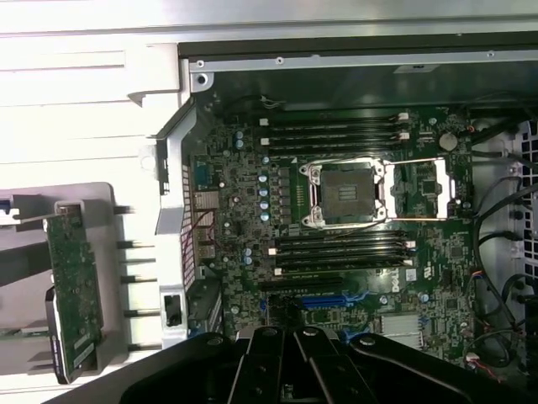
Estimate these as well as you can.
> I'm curious how wide the square processor socket at pixel (348,191) is. In centimetres, please. Leave out the unit.
5.9
> How far from the camera would you say the motherboard at pixel (333,219) is? In centimetres, please. Leave out the unit.
36.0
> What's the depth of the square processor socket at pixel (348,191) in this frame? In centimetres, please. Leave out the unit.
35.9
